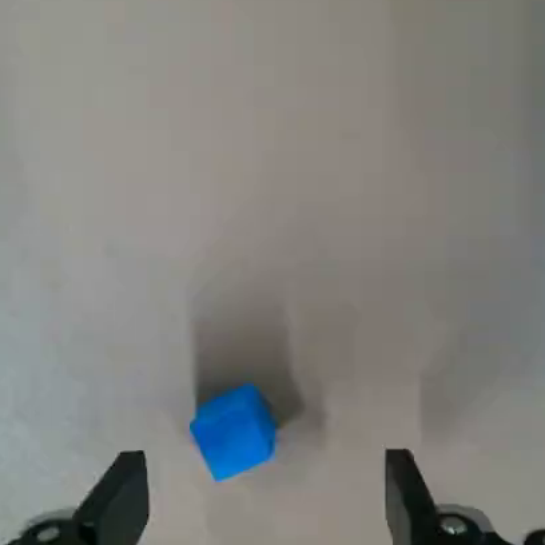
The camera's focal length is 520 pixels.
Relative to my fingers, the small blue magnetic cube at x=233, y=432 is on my left.
